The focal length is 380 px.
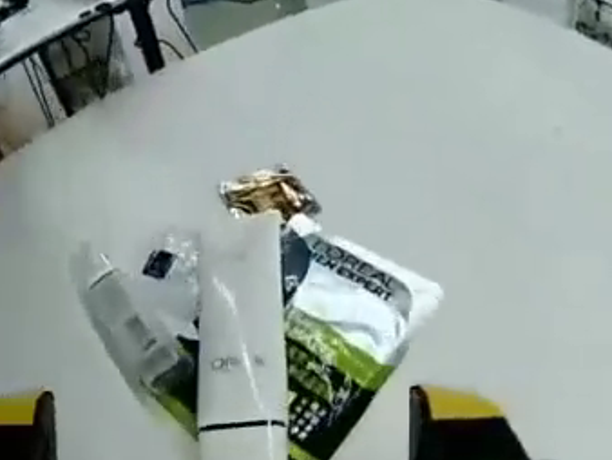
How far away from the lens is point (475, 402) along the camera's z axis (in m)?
0.09

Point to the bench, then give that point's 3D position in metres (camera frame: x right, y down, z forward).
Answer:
(525, 153), at (0.230, -0.075, 0.340)

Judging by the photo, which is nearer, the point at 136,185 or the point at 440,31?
the point at 136,185

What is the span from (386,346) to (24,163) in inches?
17.67

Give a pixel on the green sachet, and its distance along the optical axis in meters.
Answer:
[353, 326], 0.223 meters

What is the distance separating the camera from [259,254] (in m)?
0.24

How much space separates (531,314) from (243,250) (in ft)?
0.67

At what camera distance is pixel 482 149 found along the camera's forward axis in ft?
1.12

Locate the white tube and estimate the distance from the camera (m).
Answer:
(239, 373), 0.175 m

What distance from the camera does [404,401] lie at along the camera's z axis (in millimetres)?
195

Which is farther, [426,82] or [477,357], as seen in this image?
[426,82]

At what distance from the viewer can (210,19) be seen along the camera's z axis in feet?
9.54

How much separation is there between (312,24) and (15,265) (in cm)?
57.9

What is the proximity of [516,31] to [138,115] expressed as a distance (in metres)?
0.71

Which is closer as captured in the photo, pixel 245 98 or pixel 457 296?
pixel 457 296

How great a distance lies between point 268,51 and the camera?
0.52 metres

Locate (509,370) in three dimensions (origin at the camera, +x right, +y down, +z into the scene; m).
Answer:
(0.130, 0.085, 0.201)

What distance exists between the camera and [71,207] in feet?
1.02

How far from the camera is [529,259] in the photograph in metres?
0.26

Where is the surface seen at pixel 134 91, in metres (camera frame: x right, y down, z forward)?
(-0.231, -0.195, 0.466)
